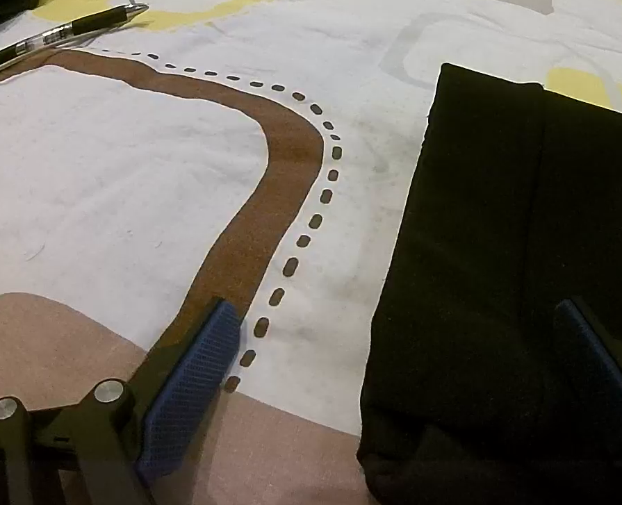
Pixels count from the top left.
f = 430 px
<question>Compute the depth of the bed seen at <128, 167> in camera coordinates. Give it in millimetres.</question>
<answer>157 mm</answer>
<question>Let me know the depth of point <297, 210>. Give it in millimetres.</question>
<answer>152 mm</answer>
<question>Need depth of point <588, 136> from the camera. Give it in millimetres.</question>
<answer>132 mm</answer>
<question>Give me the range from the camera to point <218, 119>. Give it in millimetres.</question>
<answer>180 mm</answer>
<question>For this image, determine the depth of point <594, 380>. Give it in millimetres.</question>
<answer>78 mm</answer>
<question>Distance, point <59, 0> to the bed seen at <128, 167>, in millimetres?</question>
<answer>272 mm</answer>
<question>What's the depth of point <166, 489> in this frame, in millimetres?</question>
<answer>90 mm</answer>
